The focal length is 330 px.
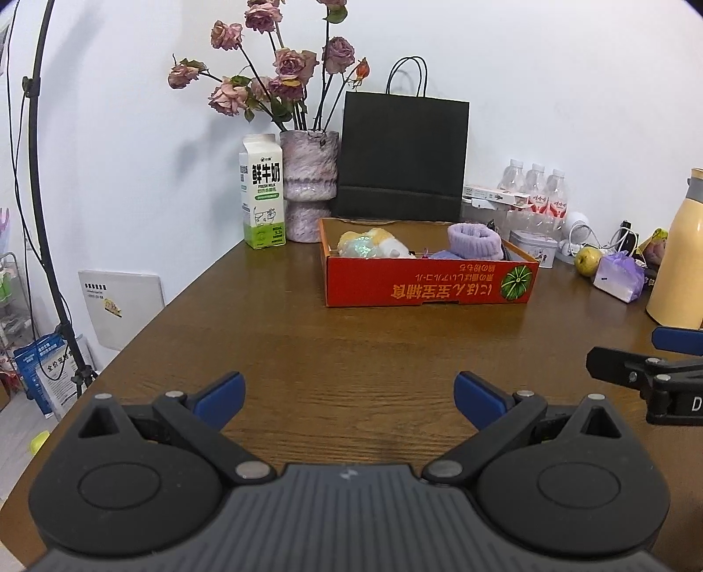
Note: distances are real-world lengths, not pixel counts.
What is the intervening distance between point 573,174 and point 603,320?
0.45m

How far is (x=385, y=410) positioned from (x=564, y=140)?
791 mm

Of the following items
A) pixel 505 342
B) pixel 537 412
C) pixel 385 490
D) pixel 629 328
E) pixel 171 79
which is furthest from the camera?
pixel 171 79

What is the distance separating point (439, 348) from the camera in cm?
35.9

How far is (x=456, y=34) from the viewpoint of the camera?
0.56 m

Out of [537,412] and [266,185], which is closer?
[537,412]

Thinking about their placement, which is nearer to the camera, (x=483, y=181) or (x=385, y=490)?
(x=385, y=490)

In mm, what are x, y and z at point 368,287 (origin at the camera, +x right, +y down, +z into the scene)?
(25, -8, 423)

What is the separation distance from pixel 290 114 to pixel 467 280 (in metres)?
0.46

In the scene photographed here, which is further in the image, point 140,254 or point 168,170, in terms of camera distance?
point 140,254

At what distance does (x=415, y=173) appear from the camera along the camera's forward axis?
61.1 centimetres

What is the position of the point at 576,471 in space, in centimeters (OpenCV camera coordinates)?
(4.8, 3.7, 4.9)

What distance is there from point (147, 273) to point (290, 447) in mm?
899

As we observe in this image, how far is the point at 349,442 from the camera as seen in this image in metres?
0.24

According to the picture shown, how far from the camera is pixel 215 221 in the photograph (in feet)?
2.63

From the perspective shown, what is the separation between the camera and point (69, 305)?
3.208 ft

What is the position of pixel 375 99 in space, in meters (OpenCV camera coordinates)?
(0.049, -0.380, 0.563)

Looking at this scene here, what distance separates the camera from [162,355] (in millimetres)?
317

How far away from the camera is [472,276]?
1.424 feet

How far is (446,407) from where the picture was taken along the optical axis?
274mm

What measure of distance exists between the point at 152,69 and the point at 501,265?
97.2cm

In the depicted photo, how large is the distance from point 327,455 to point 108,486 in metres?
0.20

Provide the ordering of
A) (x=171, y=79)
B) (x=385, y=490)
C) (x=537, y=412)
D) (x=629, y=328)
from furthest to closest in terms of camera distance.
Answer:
1. (x=171, y=79)
2. (x=629, y=328)
3. (x=537, y=412)
4. (x=385, y=490)
